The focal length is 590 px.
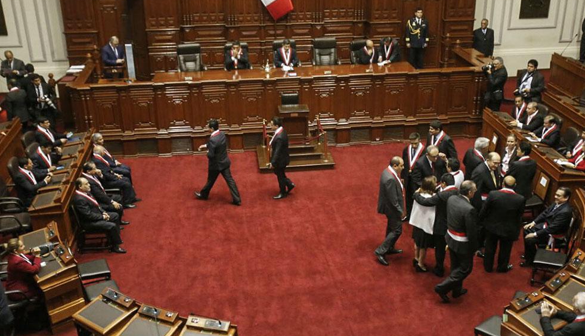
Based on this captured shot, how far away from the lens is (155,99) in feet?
36.4

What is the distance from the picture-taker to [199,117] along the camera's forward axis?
37.1 feet

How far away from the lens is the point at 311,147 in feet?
35.6

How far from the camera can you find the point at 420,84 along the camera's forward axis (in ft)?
37.9

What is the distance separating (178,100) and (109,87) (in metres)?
1.24

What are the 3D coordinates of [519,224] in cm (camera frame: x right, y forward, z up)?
(279, 720, -70)

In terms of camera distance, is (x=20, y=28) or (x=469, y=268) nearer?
(x=469, y=268)

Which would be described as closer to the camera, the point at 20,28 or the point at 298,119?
the point at 298,119

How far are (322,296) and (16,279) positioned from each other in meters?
3.44

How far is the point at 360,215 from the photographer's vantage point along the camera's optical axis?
9032 mm

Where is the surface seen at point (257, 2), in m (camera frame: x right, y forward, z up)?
(-0.82, 14.04, 3.94)

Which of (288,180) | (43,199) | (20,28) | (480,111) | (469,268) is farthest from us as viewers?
(20,28)

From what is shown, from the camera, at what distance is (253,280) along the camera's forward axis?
7522mm

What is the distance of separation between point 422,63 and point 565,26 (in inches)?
168

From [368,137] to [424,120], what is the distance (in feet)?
3.83

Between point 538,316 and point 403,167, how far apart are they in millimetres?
3206

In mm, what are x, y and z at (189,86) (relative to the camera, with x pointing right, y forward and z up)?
(-1910, 11056, 1528)

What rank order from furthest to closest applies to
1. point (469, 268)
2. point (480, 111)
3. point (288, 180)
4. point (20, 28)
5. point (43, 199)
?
point (20, 28)
point (480, 111)
point (288, 180)
point (43, 199)
point (469, 268)

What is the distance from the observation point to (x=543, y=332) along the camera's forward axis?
5276mm

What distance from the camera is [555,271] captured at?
7.20m

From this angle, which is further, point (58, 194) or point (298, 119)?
point (298, 119)

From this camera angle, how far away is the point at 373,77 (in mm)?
11407

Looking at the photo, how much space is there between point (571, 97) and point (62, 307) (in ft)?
35.8
